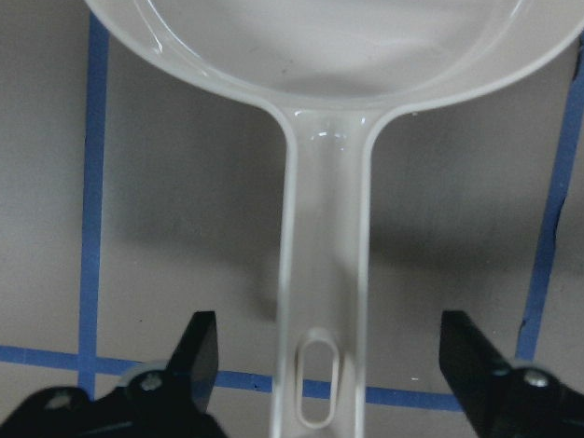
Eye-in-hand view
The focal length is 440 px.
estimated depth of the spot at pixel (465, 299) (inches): 9.1
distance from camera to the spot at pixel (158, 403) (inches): 3.7
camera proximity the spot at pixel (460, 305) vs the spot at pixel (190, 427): spot at pixel (190, 427)
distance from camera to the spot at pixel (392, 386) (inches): 9.4
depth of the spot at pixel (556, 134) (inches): 8.5
